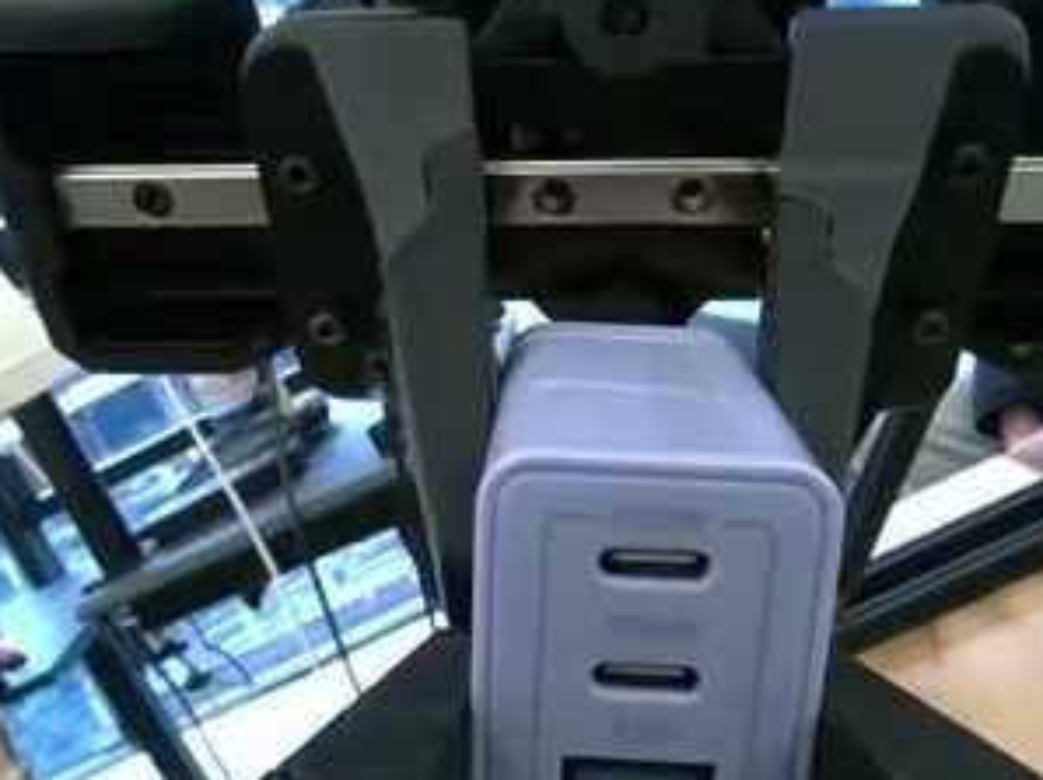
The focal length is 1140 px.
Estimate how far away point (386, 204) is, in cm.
13.6
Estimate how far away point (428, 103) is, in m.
0.141
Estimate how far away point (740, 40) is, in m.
0.166
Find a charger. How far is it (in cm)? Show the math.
Location: (659, 505)
Opposite edges: (474, 636), (823, 654)
Apparent span = √((823 − 474)² + (654 − 636)²) = 349 px
True span ≈ 2.7 cm
Depth = focal length × true span ÷ apparent span = 1140 × 2.7 ÷ 349 = 8.8 cm
